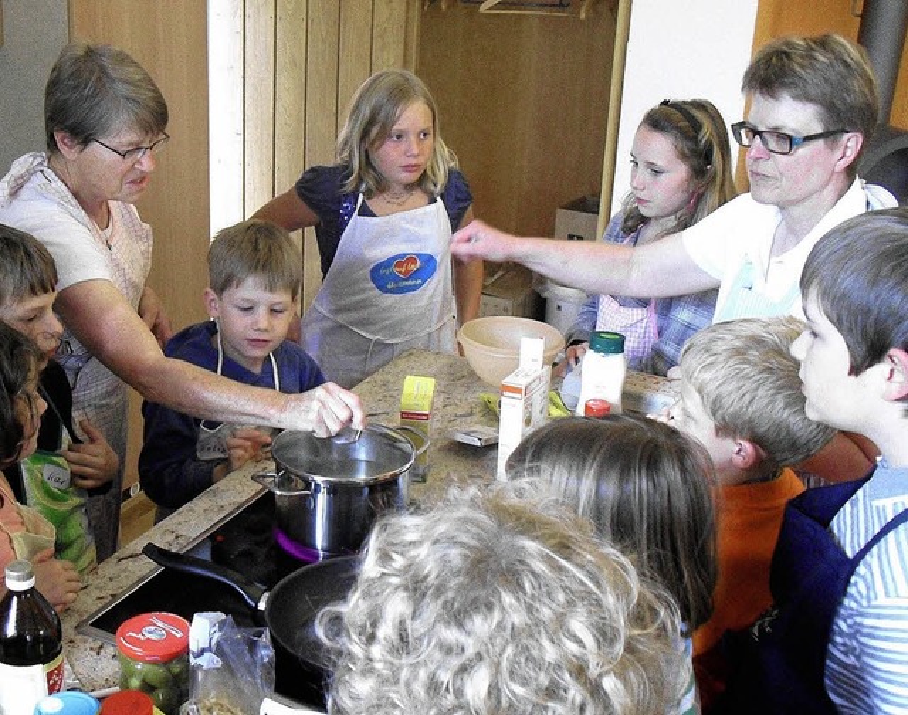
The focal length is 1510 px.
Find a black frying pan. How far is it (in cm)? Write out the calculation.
Position in the image: (281, 602)
Endpoints: (145, 545), (312, 619)
Size in pixels = sqrt((312 - 145)**2 + (619 - 545)**2) = 183 px
True size ~ 23.3 cm
Distance from the camera = focal length * true size / size in pixels = 1510 * 23.3 / 183 = 192.3 cm
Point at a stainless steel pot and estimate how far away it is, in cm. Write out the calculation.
Position in the image: (336, 485)
Endpoints: (275, 510), (414, 453)
Size in pixels = sqrt((414 - 275)**2 + (510 - 453)**2) = 150 px
True size ~ 20.6 cm
Distance from the camera = focal length * true size / size in pixels = 1510 * 20.6 / 150 = 207.4 cm
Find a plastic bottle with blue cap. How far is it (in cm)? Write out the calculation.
Position in the image: (603, 370)
Endpoints: (582, 414), (609, 332)
Size in pixels = sqrt((609 - 582)**2 + (414 - 332)**2) = 86 px
True size ~ 13.8 cm
Distance from the camera = focal length * true size / size in pixels = 1510 * 13.8 / 86 = 242.3 cm
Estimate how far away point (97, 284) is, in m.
2.46
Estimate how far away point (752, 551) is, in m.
2.14
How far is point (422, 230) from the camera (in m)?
3.30
